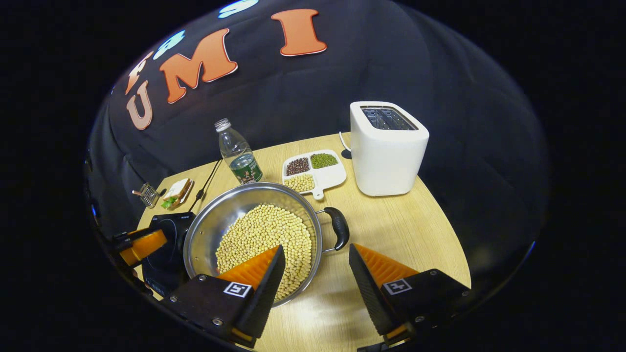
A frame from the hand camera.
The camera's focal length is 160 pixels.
The camera is separated from the spot at (268, 68) by 410 mm.
The range from the camera to the pot at pixel (254, 229) is 280 mm.
The camera sees the spot at (229, 129) at a depth of 262 mm.
The depth at the spot at (206, 248) is 236 mm.
In terms of distance to the camera, between the white boxy toaster at pixel (387, 146) and the spot at (226, 100) the larger belongs to the spot at (226, 100).
